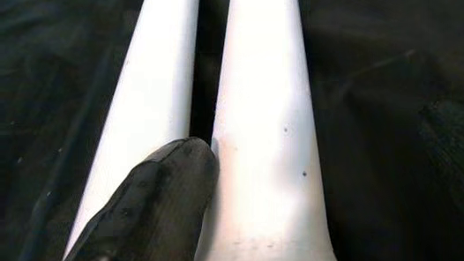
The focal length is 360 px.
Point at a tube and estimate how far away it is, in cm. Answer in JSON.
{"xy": [150, 108], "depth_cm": 13.5}
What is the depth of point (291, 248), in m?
0.092
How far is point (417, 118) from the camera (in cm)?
13.2
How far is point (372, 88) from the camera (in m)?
0.146
